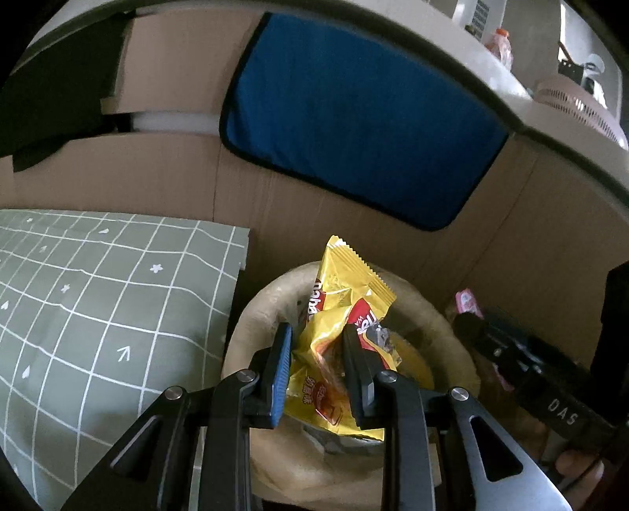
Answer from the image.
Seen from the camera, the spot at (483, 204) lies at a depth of 12.7 inches.
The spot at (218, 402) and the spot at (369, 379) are 2.0 inches apart.
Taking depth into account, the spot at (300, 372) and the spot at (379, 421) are 2.3 inches apart.
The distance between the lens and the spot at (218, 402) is 2.5 inches.
